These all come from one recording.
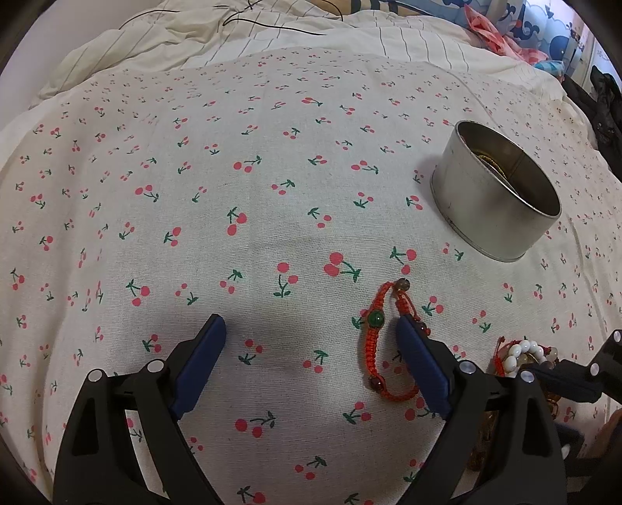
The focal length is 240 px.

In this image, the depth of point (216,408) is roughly nine centimetres.
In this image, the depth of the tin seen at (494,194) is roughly ten centimetres.
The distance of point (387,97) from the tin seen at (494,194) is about nineteen centimetres.
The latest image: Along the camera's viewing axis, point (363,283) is twelve centimetres out.
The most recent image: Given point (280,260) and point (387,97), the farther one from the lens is point (387,97).
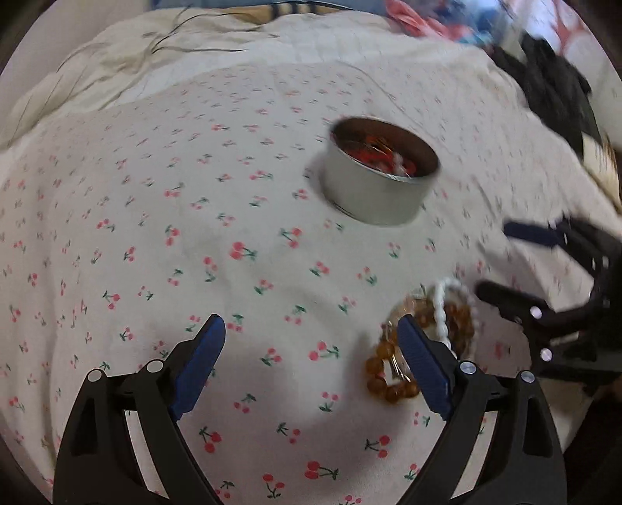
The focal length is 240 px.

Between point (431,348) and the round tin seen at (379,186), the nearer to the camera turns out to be point (431,348).
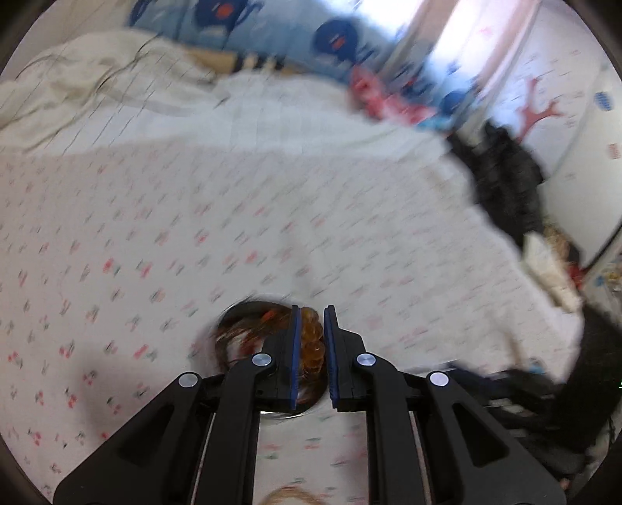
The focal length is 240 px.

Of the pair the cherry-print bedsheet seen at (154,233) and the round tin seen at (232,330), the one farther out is the cherry-print bedsheet.
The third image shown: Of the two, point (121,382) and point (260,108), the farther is point (260,108).
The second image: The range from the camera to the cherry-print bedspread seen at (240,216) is eighteen centimetres.
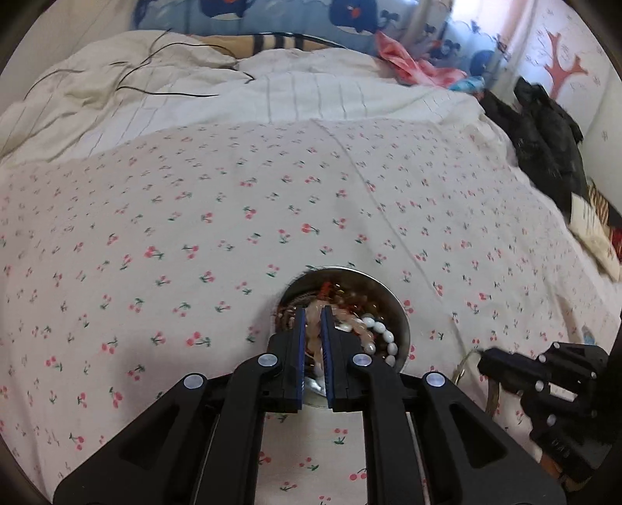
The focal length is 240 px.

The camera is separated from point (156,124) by thirty-one centimetres.
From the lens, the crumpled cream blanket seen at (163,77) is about thirty-nine centimetres away.
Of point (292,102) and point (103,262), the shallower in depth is point (103,262).
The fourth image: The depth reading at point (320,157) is thirty-one centimetres.
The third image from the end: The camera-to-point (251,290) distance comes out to sixteen centimetres.
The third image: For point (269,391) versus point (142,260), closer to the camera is point (269,391).
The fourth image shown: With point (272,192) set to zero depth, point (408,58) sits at thirty-one centimetres.
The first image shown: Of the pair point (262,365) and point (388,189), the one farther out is point (388,189).
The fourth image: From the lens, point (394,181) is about thirty-one centimetres away.
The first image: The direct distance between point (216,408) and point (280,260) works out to eight centimetres.
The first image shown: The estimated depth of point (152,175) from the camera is fifteen centimetres.
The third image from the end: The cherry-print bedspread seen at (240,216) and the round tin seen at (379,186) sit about ten centimetres from each other.
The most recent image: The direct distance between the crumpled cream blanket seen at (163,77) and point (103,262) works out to fifty-three centimetres.
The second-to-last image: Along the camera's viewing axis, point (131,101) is thirty-six centimetres out.
